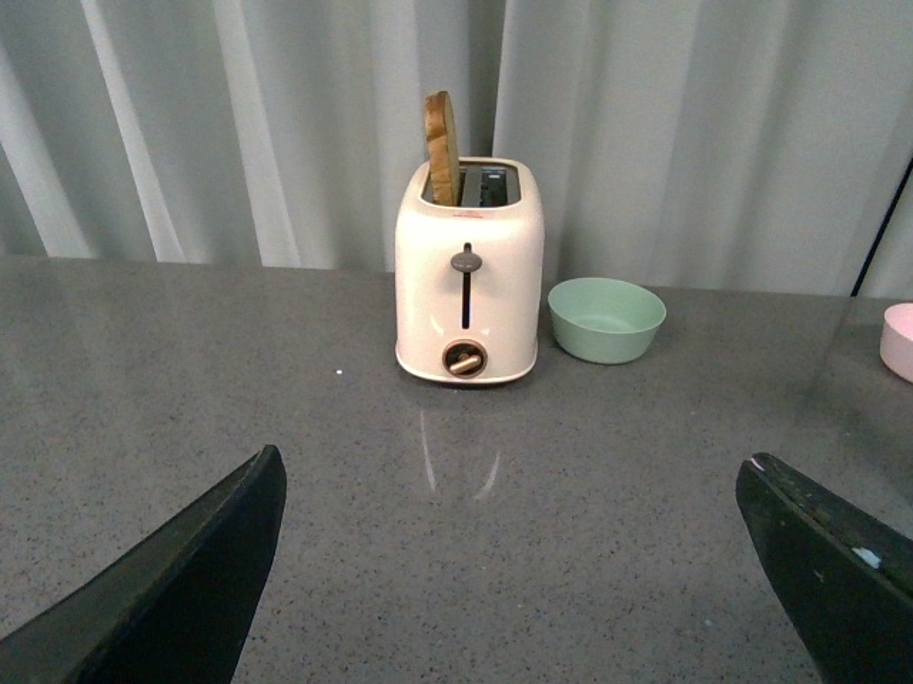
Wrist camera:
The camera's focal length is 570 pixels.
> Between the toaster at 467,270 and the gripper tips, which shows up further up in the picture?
the toaster at 467,270
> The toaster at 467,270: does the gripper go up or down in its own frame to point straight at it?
down
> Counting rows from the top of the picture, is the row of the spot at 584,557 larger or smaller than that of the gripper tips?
larger
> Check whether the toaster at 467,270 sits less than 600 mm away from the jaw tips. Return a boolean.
true
